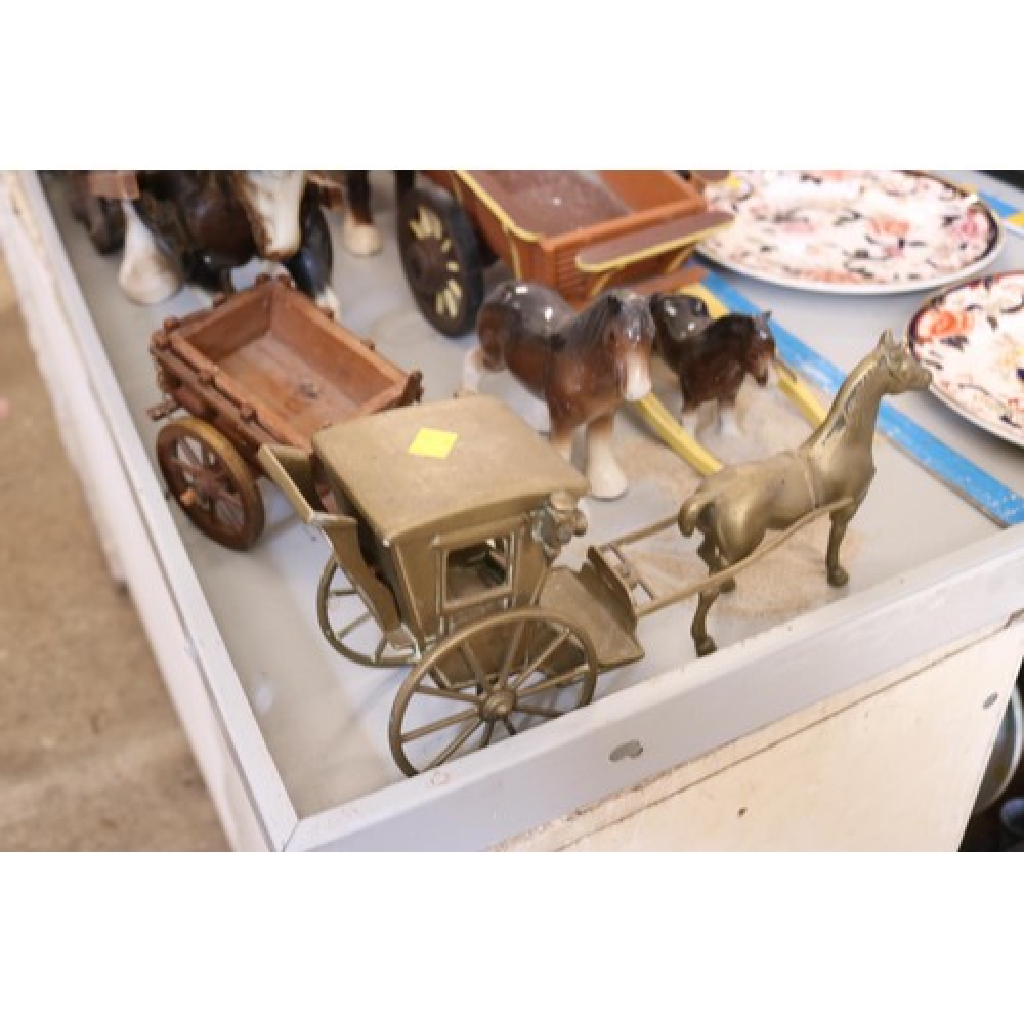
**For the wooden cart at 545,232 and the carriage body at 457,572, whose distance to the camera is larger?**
wooden cart

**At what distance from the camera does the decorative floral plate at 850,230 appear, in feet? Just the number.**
4.7

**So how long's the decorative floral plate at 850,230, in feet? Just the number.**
0.8

